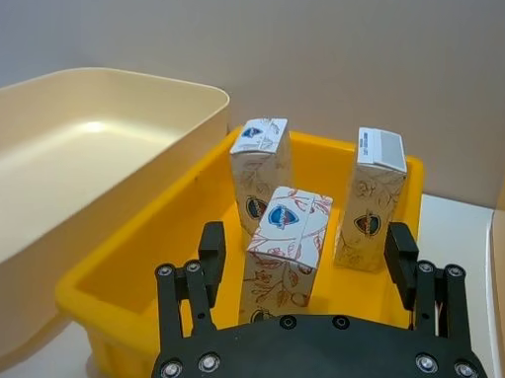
What is the real-world size of the back cartons at its longest?
a: 11.4cm
b: 19.2cm
c: 6.7cm
d: 3.9cm
a: 11.4cm
Give your best guess for how wide the back cartons is.
a: 3.3cm
b: 2.2cm
a: 3.3cm
